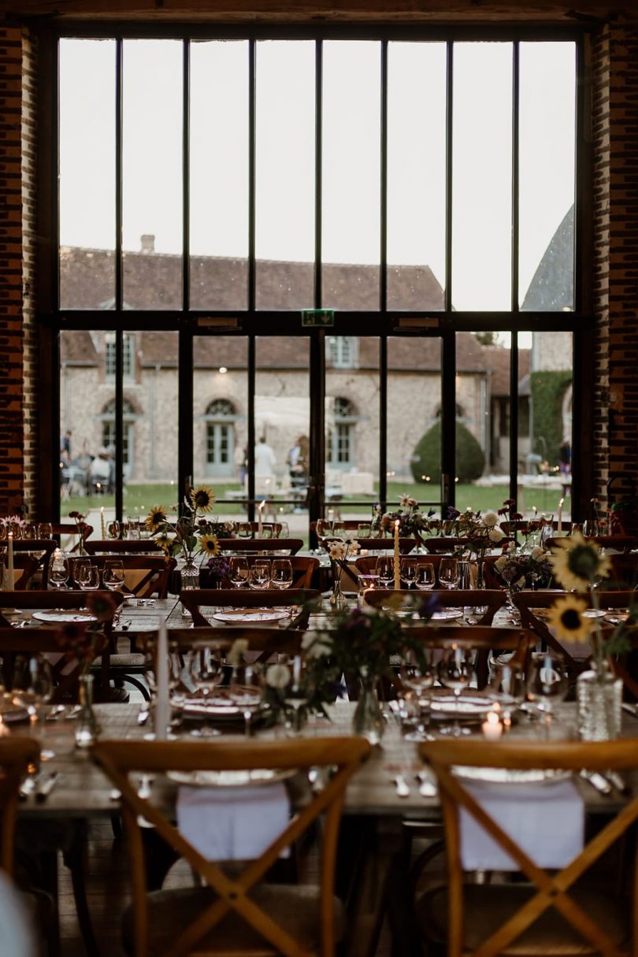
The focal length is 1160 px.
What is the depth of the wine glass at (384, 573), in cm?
539.1
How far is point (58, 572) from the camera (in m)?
5.52
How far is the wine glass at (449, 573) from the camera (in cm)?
515.6
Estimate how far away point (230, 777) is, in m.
2.60
